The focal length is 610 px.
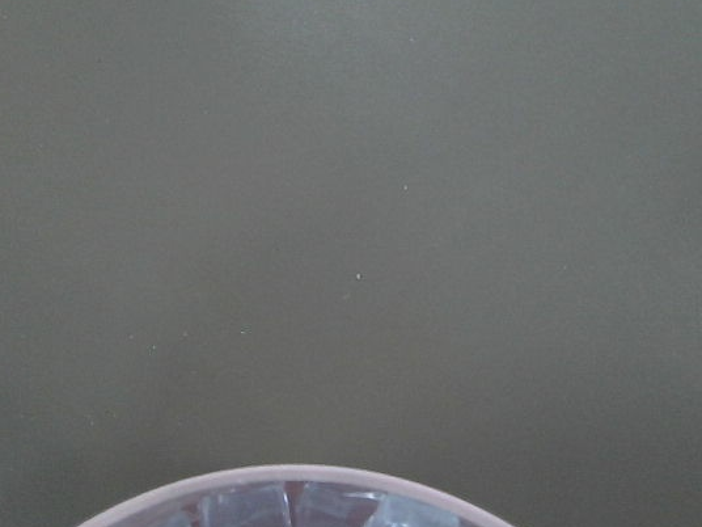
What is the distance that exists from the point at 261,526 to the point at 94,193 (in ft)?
0.52

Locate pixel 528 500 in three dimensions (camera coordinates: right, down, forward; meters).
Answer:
(0.068, 0.090, 0.232)

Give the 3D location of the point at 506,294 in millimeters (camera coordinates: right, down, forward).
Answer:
(62, 12, 247)

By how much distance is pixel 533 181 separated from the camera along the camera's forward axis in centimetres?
25.6

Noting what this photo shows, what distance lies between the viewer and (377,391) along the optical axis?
0.24 metres

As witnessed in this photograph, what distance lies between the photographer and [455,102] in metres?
0.26

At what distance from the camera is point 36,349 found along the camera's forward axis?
0.24 m

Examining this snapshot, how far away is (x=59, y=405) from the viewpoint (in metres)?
0.24

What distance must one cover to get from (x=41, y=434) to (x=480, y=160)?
210 millimetres

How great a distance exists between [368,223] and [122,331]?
0.361ft

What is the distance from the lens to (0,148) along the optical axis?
0.850ft

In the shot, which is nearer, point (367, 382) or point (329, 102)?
point (367, 382)

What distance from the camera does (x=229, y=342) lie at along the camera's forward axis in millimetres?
244

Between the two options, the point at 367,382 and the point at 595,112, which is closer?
the point at 367,382

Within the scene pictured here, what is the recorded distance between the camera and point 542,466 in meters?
0.23

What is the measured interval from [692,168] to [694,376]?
0.278 feet

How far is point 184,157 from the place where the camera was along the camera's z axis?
0.26 meters

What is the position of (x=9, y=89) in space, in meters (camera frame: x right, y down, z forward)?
(-0.150, -0.076, 0.264)

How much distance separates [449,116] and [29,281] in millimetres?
189

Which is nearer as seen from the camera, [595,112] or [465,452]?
[465,452]

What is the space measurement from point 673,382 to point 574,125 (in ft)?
0.36
